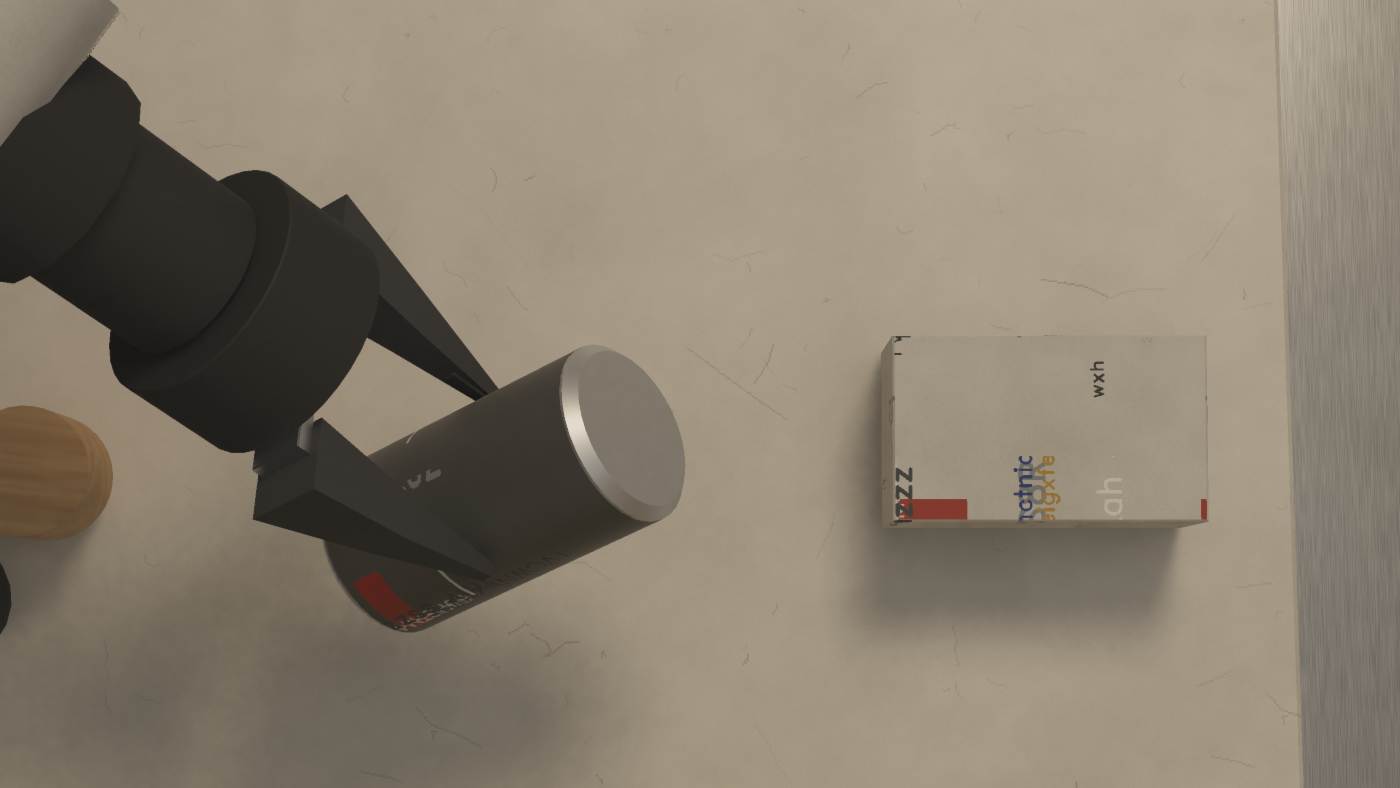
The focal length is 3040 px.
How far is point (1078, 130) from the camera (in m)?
1.24
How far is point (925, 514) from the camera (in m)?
1.15
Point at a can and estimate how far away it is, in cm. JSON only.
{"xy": [525, 484], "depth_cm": 103.9}
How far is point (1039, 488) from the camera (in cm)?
115.3
